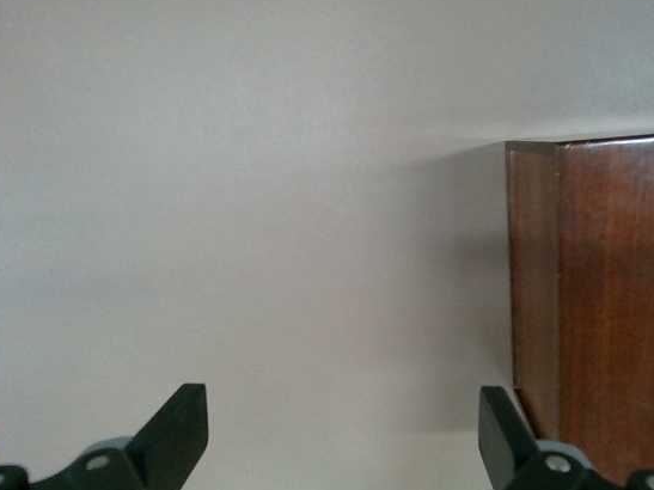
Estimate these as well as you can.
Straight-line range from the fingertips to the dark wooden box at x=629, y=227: 32.6 centimetres.
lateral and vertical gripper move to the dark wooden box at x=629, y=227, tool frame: 22.7 centimetres right, then 4.9 centimetres up.
